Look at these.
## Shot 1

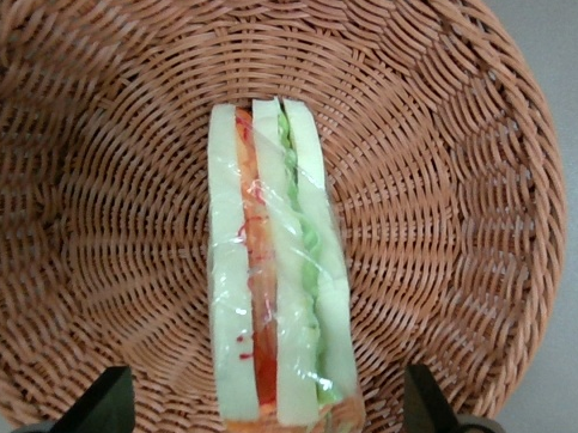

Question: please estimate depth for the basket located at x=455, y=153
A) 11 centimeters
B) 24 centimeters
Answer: B)

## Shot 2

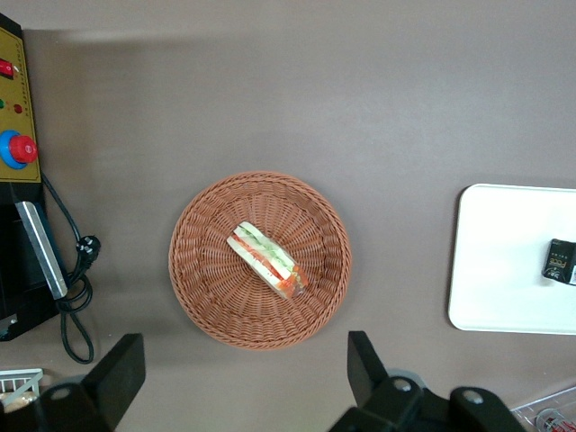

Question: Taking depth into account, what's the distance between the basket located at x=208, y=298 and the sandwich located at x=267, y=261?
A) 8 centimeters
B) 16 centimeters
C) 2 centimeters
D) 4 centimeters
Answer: B)

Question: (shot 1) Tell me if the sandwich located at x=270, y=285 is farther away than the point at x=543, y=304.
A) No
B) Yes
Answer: A)

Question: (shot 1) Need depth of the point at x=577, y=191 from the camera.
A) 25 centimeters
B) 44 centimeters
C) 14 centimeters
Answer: A)

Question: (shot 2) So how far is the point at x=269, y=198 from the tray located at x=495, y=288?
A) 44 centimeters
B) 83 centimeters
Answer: A)

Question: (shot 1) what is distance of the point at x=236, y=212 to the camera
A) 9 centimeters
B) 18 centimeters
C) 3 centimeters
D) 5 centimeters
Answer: B)

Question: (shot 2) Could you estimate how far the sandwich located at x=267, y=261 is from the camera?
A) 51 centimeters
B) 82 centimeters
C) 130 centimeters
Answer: A)

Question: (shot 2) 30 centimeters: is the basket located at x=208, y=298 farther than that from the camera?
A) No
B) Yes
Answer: B)

